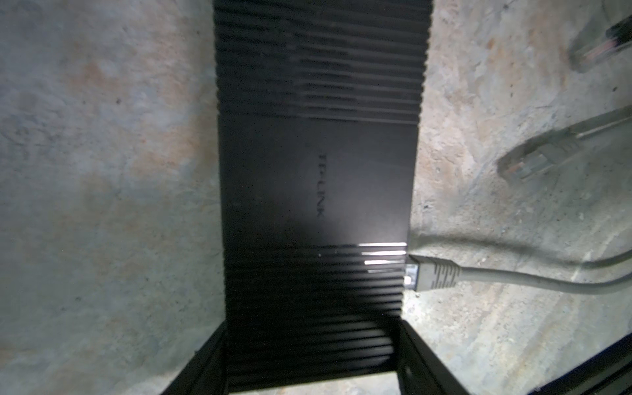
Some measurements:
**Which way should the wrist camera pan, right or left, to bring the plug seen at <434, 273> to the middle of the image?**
right

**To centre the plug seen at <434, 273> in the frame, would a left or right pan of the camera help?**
right

